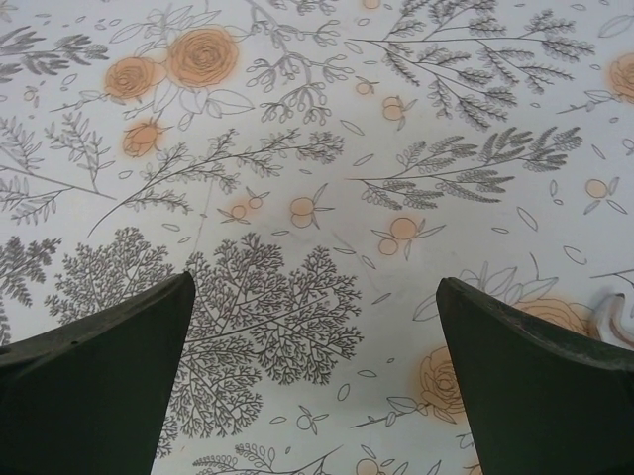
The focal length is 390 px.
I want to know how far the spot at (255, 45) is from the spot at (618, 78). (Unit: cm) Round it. 18
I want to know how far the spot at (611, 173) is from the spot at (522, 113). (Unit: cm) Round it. 5
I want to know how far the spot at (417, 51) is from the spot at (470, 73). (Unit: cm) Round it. 3
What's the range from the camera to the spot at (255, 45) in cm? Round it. 21
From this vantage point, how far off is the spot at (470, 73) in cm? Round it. 20
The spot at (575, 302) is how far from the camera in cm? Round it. 16
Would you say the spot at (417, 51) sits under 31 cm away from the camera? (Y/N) Y
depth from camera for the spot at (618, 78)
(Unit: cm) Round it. 19
